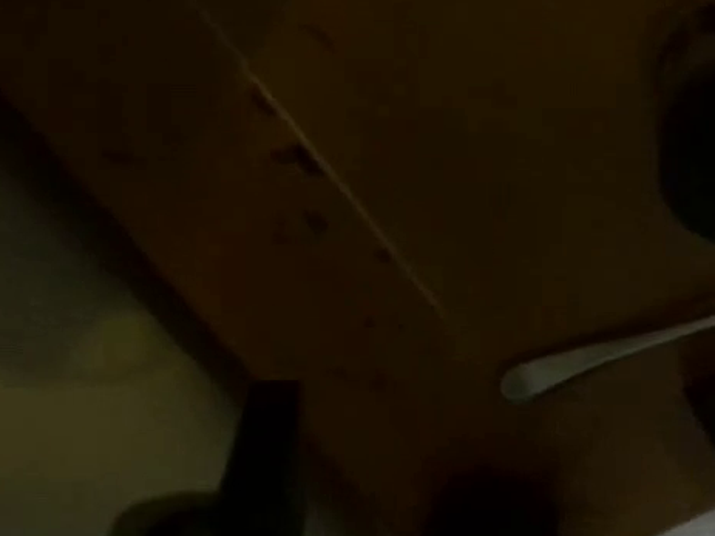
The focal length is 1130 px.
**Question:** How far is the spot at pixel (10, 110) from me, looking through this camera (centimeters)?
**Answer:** roughly 43.8 centimeters

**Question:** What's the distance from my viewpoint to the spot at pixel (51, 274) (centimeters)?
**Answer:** roughly 43.3 centimeters

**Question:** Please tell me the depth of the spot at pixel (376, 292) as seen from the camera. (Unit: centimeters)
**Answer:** roughly 42.4 centimeters

